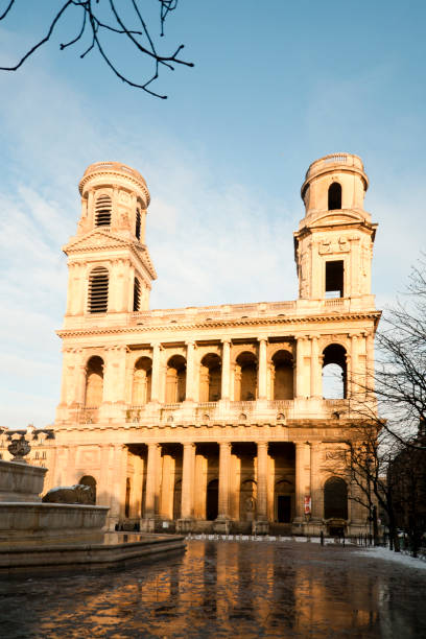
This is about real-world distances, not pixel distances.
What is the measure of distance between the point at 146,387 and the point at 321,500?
18.3m

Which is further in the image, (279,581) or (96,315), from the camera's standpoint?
(96,315)

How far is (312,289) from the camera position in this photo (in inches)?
1845

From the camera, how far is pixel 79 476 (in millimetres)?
47844

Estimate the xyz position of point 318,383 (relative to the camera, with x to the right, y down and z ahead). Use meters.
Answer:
(7.75, 4.69, 44.56)

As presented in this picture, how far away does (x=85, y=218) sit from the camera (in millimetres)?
55562

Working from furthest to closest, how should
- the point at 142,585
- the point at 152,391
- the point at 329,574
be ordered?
1. the point at 152,391
2. the point at 329,574
3. the point at 142,585

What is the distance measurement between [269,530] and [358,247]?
21.9 m

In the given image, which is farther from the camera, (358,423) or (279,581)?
(358,423)

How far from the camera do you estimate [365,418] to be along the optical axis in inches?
1622

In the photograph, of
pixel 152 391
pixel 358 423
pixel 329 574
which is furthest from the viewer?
pixel 152 391

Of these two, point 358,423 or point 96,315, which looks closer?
point 358,423

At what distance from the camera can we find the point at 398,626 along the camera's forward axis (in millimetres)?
8820

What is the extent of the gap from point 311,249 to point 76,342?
67.9ft

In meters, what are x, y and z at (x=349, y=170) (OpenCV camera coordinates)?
(11.03, -12.04, 49.34)

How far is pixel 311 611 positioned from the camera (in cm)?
1002

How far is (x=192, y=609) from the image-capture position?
9898mm

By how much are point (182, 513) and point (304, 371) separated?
539 inches

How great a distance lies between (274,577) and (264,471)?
28743 millimetres

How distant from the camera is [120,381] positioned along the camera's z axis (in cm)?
4906

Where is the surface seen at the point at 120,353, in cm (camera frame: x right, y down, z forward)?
(-751, 276, 4956)

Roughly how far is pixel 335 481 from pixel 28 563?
32142 mm

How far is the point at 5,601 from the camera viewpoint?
959 cm
